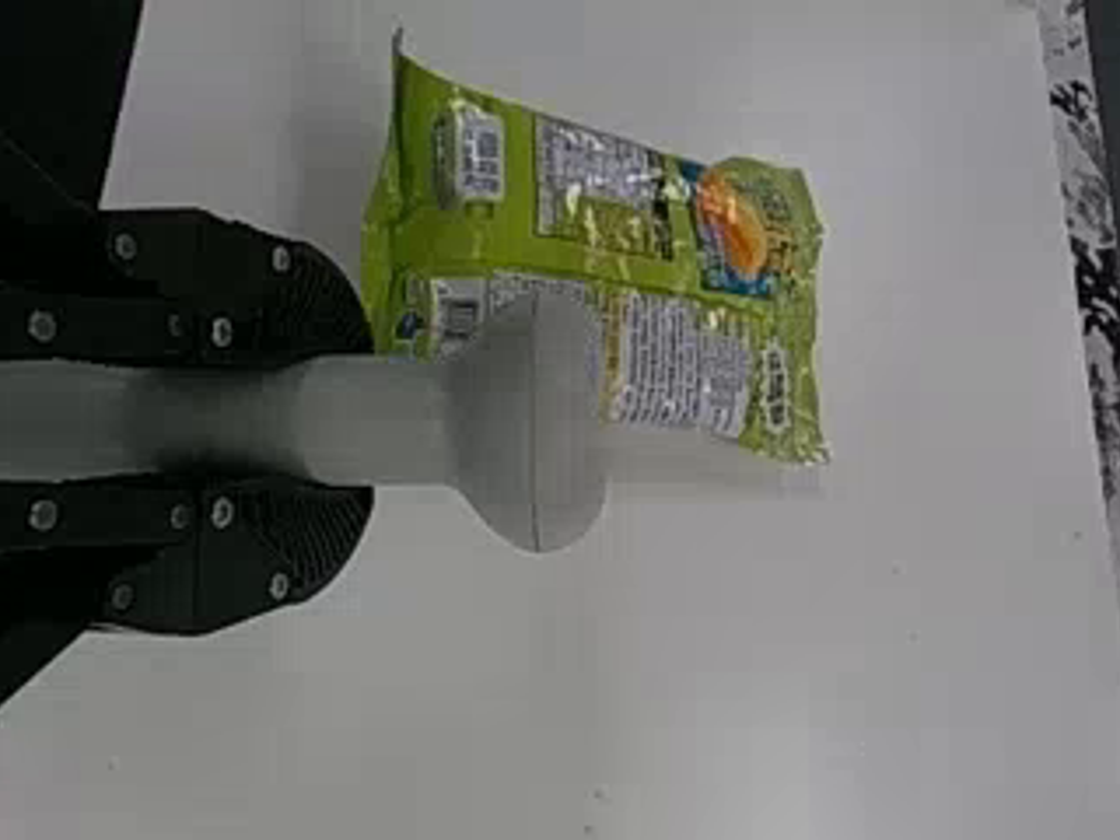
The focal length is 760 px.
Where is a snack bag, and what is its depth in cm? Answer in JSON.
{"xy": [523, 204], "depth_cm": 30.8}
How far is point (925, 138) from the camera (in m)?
0.517
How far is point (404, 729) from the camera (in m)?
0.295
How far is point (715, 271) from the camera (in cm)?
35.0
